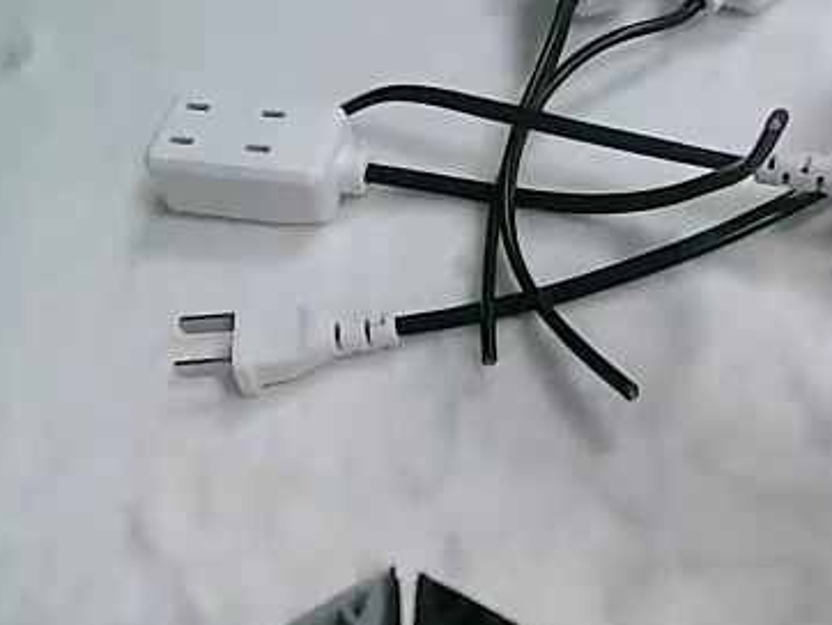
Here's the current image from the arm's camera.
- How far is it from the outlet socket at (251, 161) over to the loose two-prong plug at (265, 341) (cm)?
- 5.1 cm
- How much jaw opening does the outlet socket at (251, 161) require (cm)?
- 2.9 cm
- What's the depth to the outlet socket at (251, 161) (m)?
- 0.260 m
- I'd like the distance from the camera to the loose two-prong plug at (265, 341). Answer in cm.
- 23.9 cm
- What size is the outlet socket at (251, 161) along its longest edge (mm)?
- 56 mm
